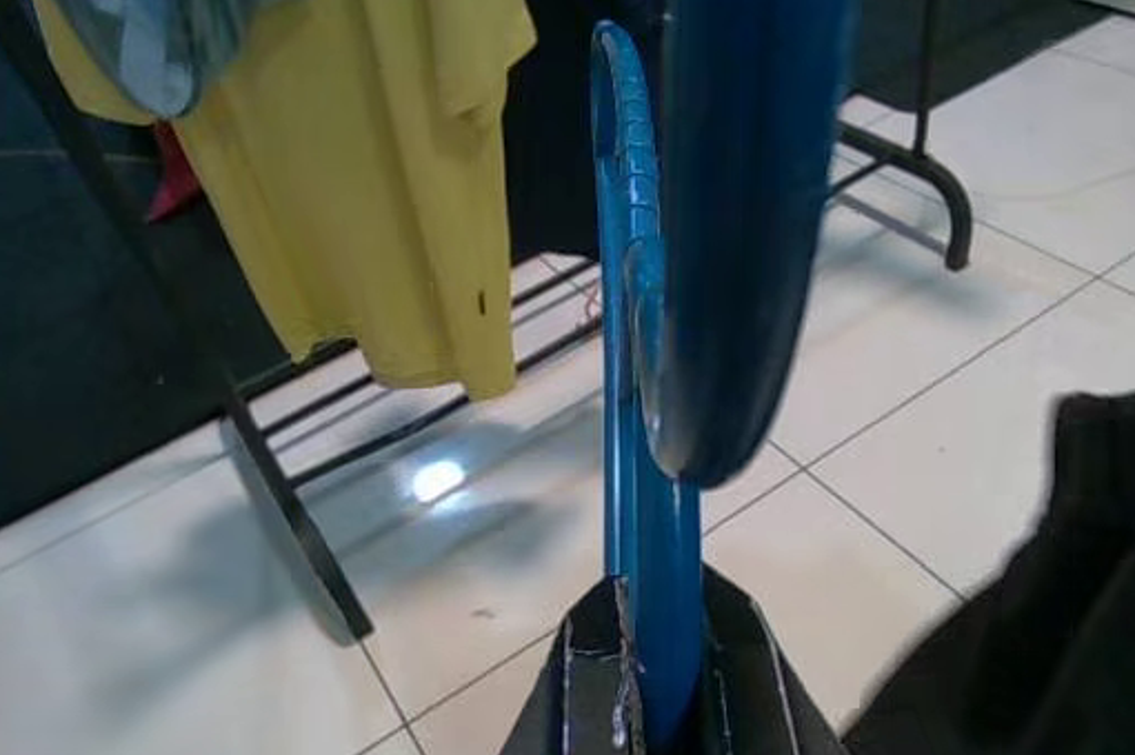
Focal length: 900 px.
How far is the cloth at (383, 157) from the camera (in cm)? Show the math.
True span ≈ 26.1 cm
Endpoints: (186, 147), (503, 164)
Span in the image = √((503 - 186)² + (164 - 147)²) = 317 px
Distance from the camera = focal length · true span / span in the image = 900 · 26.1 / 317 = 74.1 cm
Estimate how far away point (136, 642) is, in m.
0.995
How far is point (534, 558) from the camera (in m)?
0.984
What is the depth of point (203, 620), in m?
1.002
